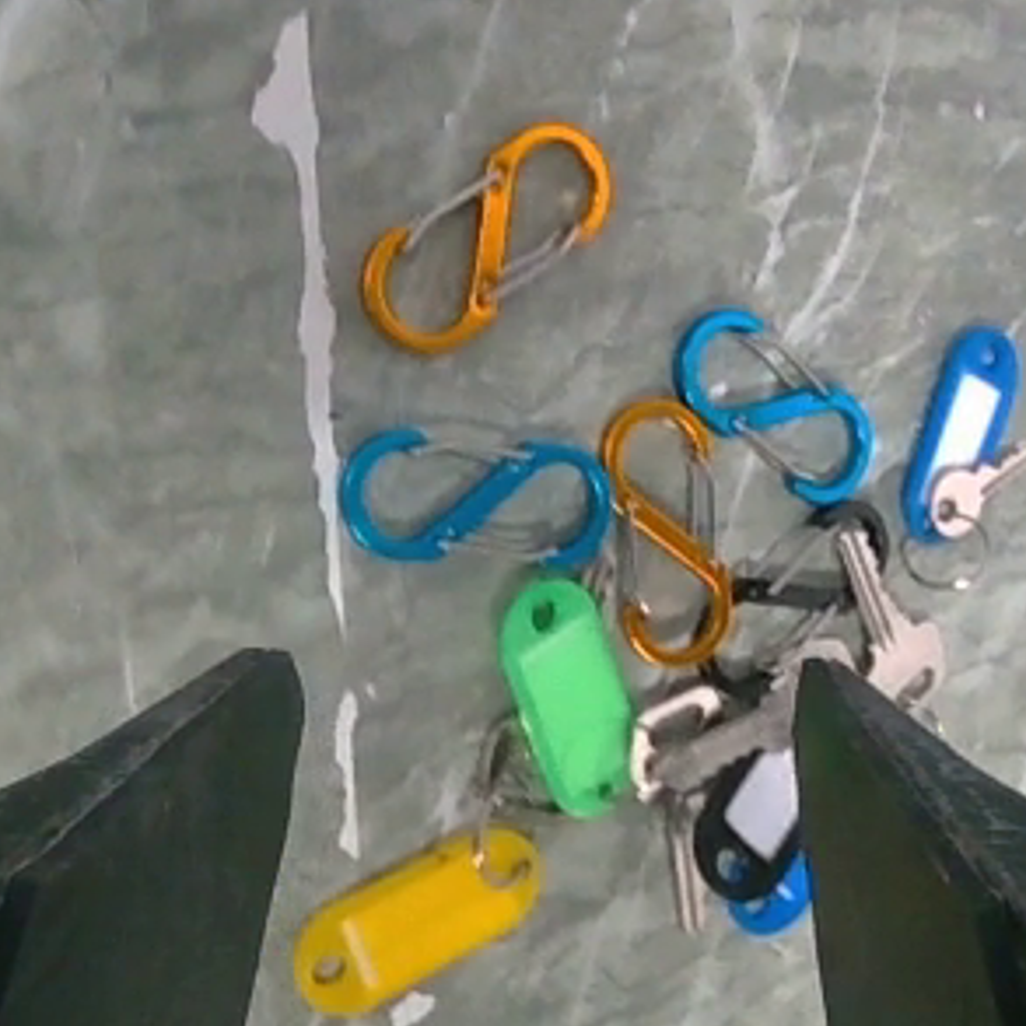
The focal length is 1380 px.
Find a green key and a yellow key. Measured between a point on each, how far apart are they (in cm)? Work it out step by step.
Green key: pixel (558, 663), depth ≈ 25.4 cm
Yellow key: pixel (449, 901), depth ≈ 25.1 cm
Difference across the image ≈ 4.8 cm
Depth difference = 25.4 - 25.1 = 0.3 cm
Total distance = √(difference across the image² + depth difference²) = √(4.8² + 0.3²) = 4.8 cm
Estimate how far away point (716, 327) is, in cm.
26.0
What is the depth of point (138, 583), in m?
0.220
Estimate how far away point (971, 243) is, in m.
0.295
